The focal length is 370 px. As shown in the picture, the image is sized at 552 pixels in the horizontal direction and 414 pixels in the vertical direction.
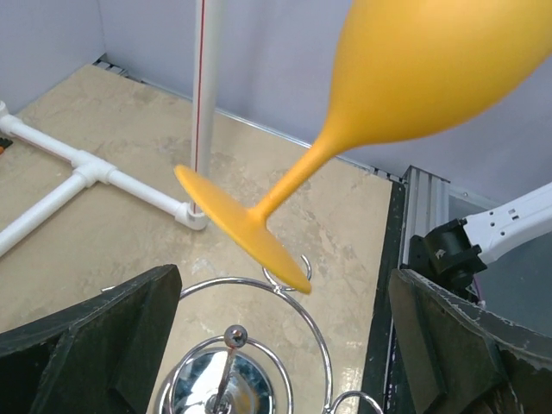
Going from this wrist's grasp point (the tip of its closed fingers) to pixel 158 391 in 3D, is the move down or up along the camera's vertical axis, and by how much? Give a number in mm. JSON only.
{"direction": "down", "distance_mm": 200}

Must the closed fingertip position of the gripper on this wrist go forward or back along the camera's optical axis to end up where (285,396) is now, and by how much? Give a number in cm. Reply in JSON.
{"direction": "forward", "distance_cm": 33.9}

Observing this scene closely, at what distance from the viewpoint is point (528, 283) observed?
68.6 cm

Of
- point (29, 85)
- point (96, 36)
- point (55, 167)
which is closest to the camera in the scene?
point (55, 167)

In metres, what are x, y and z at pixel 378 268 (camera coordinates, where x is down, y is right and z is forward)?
(0.108, 0.180, 0.641)

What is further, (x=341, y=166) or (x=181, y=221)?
(x=341, y=166)

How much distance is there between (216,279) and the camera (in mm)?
557

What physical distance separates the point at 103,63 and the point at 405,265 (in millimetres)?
771

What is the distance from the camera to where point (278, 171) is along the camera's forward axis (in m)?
0.734

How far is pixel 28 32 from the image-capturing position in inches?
25.41

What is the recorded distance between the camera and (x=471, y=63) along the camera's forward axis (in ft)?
0.402

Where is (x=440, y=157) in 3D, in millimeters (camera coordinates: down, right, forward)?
(-107, 355, 778)

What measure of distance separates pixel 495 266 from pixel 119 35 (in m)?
0.913

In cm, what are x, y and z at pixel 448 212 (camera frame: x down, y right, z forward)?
(1.2, 36.2, 75.6)

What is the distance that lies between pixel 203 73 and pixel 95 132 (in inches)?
15.76

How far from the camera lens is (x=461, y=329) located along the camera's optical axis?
8.1cm

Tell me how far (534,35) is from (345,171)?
25.76 inches

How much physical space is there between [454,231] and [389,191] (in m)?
0.249

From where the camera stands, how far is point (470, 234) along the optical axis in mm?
514

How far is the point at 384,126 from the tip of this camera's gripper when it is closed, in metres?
0.069

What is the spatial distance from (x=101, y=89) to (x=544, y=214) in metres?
0.806

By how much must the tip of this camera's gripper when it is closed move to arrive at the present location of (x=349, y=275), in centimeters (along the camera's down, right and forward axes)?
(9.1, 12.2, 47.2)

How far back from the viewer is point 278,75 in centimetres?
76.6

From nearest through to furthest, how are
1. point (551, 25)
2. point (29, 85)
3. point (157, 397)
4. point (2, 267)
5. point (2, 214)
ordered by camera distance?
point (551, 25) → point (157, 397) → point (2, 267) → point (2, 214) → point (29, 85)

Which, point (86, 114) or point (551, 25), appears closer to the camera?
point (551, 25)

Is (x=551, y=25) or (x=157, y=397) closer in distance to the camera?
(x=551, y=25)

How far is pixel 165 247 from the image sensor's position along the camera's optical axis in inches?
22.95
